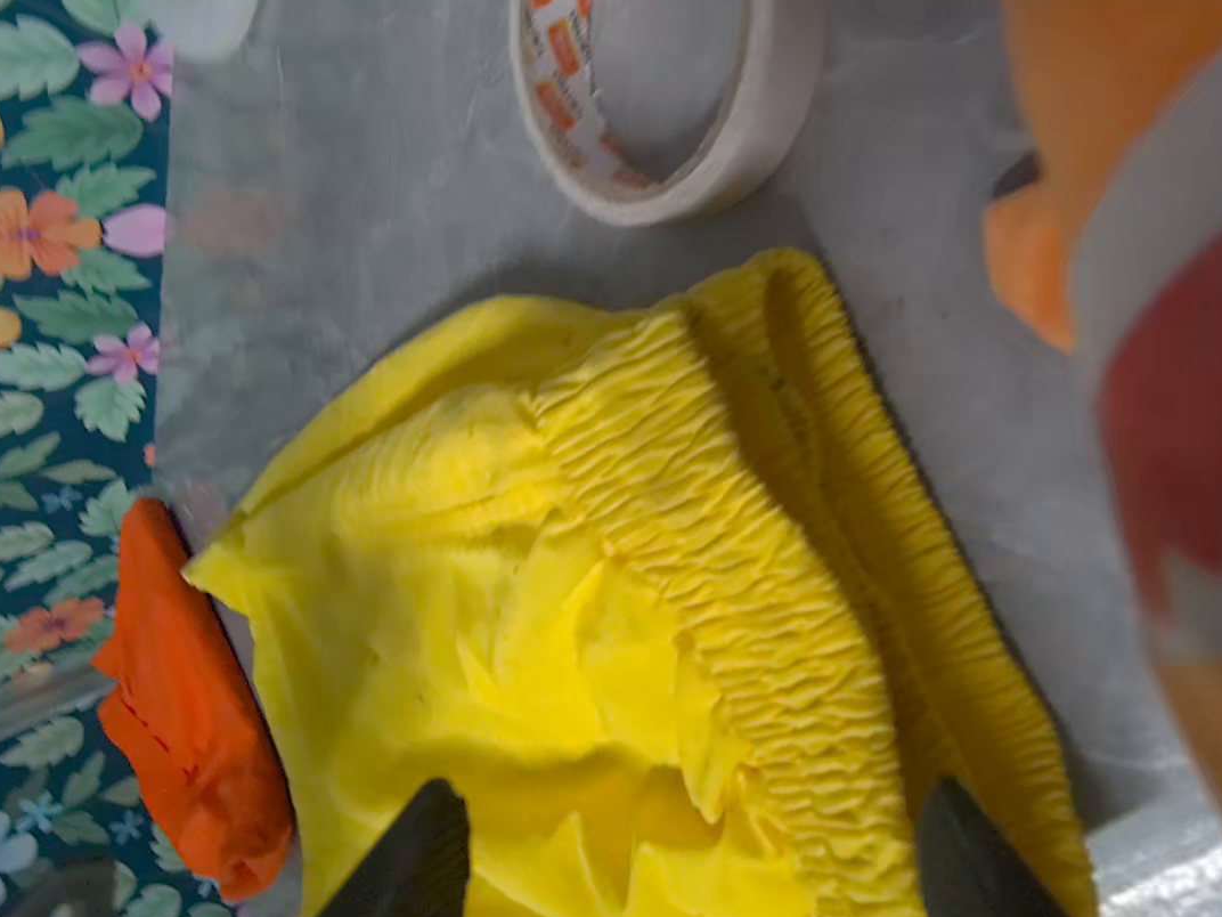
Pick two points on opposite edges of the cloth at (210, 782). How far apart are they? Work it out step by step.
True size: about 27.7 cm
Endpoints: (119, 582), (260, 891)
Size in pixels = sqrt((260 - 119)^2 + (891 - 582)^2) = 340 px
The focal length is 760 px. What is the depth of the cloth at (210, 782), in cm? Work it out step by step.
Depth = focal length * true size / size in pixels = 760 * 27.7 / 340 = 61.9 cm
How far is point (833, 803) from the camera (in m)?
0.17
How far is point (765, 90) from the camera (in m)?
0.17
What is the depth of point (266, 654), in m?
0.50
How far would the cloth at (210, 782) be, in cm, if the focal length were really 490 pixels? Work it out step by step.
Depth = focal length * true size / size in pixels = 490 * 27.7 / 340 = 39.9 cm
